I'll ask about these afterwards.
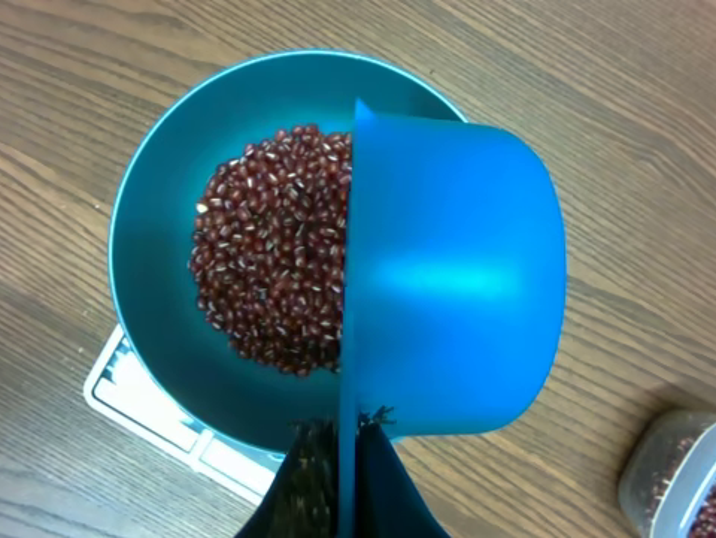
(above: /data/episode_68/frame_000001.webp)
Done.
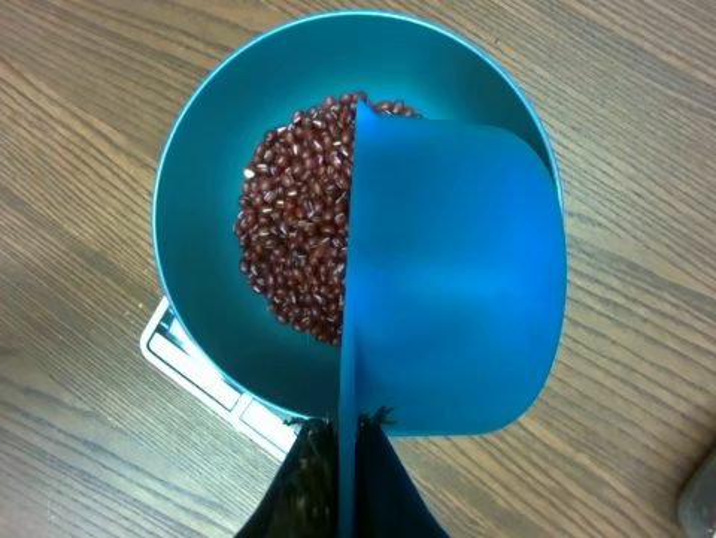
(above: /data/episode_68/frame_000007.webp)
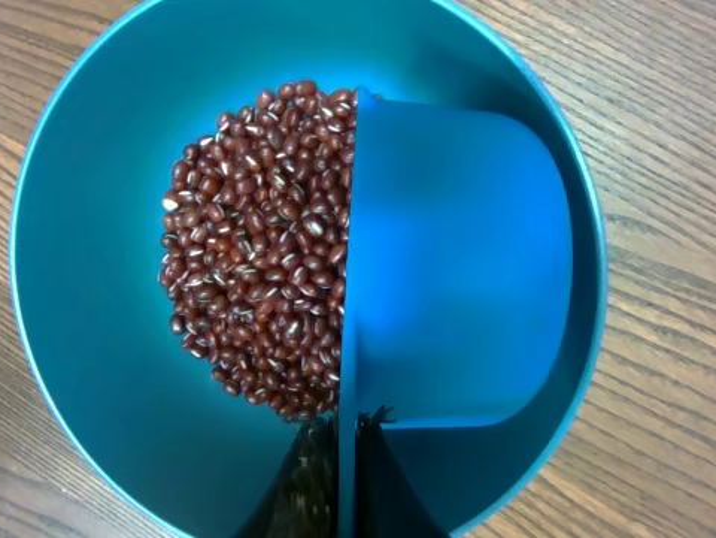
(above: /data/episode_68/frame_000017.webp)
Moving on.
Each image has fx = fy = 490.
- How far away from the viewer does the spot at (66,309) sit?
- Approx. 6.2 inches.
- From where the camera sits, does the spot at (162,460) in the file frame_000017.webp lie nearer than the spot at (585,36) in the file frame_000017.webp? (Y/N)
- Y.
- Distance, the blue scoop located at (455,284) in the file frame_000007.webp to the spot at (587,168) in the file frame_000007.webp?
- Approx. 8.7 inches.
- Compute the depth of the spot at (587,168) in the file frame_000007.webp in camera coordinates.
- Approx. 11.0 inches.
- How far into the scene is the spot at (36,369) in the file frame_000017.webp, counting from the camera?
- Approx. 5.7 inches.
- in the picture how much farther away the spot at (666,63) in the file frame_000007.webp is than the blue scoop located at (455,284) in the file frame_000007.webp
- Approx. 6.9 inches.
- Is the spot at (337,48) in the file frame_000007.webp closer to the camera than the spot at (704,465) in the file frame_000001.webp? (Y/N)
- Y.
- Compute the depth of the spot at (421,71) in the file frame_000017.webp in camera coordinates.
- Approx. 5.9 inches.
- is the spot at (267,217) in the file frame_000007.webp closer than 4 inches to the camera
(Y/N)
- N.
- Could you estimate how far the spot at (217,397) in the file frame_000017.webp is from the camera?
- Approx. 7.5 inches.
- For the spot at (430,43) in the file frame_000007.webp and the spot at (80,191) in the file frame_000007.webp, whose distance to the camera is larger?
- The spot at (80,191) in the file frame_000007.webp.
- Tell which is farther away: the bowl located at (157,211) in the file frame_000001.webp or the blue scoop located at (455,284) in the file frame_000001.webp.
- The bowl.
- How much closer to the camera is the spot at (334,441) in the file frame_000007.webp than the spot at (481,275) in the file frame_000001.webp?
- 0.8 inches.
